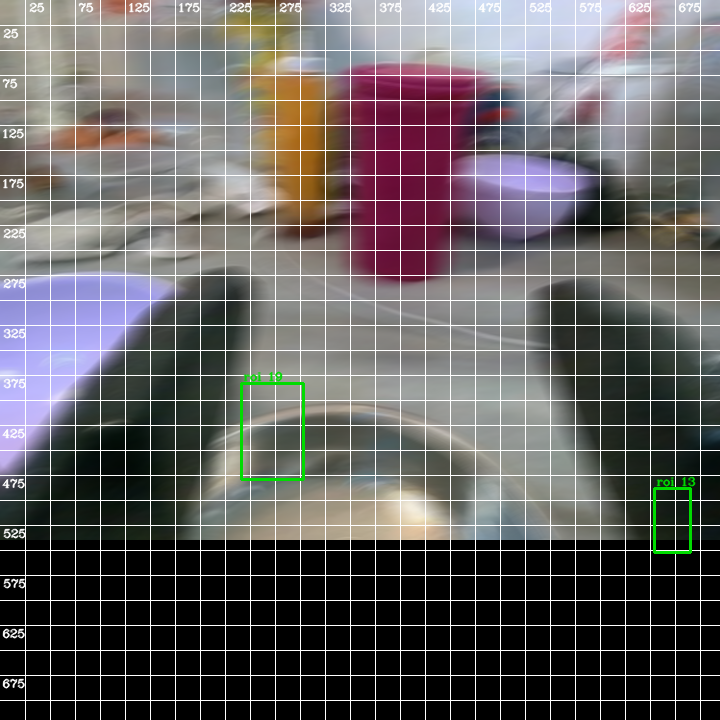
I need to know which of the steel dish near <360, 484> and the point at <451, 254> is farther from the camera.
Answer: point at <451, 254>
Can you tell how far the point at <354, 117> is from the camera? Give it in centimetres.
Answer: 33.3
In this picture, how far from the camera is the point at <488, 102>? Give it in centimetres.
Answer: 52.4
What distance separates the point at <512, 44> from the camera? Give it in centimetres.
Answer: 56.6
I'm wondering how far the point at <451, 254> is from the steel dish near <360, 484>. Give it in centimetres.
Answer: 27.2
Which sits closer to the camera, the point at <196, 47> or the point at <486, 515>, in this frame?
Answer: point at <486, 515>
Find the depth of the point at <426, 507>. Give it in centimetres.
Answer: 17.4
